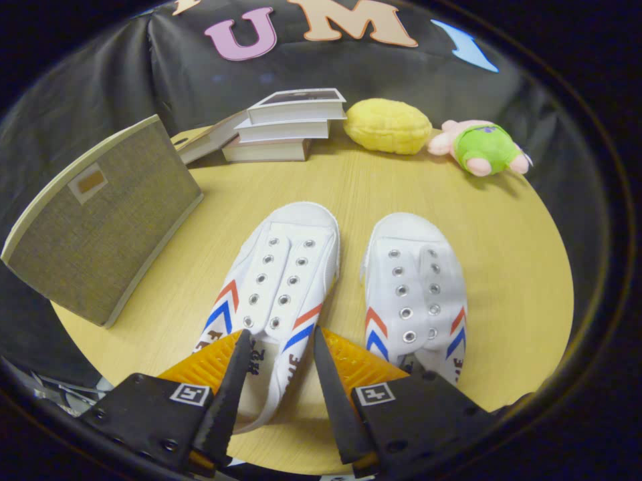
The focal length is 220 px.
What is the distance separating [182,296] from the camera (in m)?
0.20

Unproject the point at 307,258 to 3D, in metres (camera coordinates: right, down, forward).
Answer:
(-0.010, 0.016, 0.172)

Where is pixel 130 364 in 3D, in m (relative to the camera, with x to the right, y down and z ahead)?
(-0.208, 0.162, 0.133)

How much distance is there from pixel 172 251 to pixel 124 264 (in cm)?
7.2

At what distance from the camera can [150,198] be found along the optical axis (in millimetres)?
216

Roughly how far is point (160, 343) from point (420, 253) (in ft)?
0.88

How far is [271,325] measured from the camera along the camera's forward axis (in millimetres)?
140

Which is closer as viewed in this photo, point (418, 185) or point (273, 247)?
point (273, 247)

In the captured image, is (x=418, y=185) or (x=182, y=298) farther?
(x=418, y=185)

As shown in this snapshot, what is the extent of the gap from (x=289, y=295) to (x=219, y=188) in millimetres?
265

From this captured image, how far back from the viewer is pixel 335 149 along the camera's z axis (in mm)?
373

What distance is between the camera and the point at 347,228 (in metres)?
0.25

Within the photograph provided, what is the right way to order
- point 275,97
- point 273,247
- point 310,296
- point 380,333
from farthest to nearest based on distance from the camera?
point 275,97 > point 273,247 > point 310,296 > point 380,333

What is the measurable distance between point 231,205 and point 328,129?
0.691 feet

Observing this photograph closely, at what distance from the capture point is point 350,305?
19.0 cm

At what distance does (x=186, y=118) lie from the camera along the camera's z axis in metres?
0.72

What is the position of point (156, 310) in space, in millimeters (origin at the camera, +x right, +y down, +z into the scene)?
(-183, 91, 184)

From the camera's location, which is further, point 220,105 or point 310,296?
point 220,105

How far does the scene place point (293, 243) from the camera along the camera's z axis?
18.3 cm

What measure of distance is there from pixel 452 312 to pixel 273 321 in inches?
5.03

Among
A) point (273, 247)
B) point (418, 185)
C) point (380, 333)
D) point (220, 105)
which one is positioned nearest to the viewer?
point (380, 333)

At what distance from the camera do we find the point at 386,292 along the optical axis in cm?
14.5
